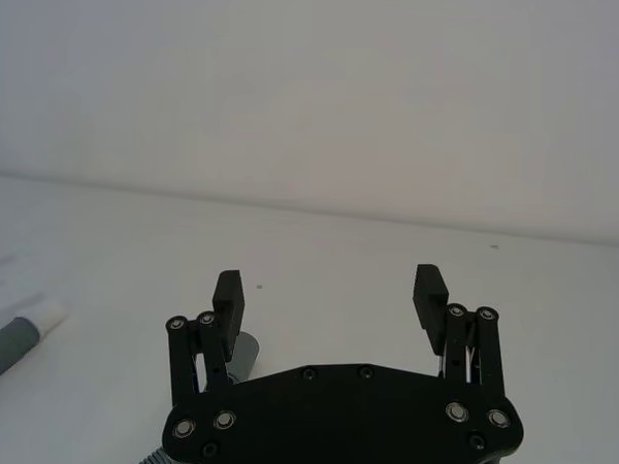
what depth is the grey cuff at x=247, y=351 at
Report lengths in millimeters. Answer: Approx. 287 millimeters.
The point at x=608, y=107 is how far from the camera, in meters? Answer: Approx. 0.352 meters.
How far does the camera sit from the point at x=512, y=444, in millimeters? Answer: Approx. 97 millimeters.
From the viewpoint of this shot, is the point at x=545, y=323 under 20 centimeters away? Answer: No.
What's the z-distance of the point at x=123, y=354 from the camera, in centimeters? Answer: Approx. 31.0 centimeters.
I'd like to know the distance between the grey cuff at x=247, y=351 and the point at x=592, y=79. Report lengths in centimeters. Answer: Approx. 36.5 centimeters.
